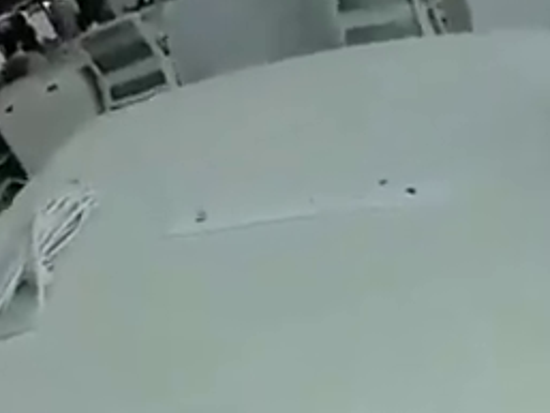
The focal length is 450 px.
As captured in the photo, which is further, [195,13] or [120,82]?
[120,82]

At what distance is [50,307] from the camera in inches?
17.42

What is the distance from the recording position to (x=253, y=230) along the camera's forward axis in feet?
1.504

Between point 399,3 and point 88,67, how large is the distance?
1.732 m

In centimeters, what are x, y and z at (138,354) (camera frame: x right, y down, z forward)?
(-11.3, 12.2, 34.9)

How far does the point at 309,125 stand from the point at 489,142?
0.850 ft

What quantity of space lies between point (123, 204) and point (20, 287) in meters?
0.185

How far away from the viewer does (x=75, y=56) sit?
2.397m

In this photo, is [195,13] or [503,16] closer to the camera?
[195,13]

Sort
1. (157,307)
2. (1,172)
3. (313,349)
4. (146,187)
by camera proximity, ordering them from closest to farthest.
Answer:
(313,349)
(157,307)
(146,187)
(1,172)

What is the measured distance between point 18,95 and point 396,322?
114.10 inches

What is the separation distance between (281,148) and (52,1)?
484.1 cm

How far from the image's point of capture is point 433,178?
17.97 inches

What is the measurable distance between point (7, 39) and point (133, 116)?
4.513 metres

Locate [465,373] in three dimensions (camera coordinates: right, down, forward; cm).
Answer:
(12.8, 9.9, 26.0)

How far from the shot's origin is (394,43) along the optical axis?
92.9 cm

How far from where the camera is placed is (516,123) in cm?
52.3

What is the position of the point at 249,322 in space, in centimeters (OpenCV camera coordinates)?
(-2.0, 9.1, 34.9)

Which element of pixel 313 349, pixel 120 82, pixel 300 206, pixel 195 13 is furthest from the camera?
pixel 120 82

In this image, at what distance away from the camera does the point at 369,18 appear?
209.1 centimetres

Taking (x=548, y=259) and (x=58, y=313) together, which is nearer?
(x=548, y=259)

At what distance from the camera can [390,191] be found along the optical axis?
0.455 m

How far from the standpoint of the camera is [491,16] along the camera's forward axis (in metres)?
2.133
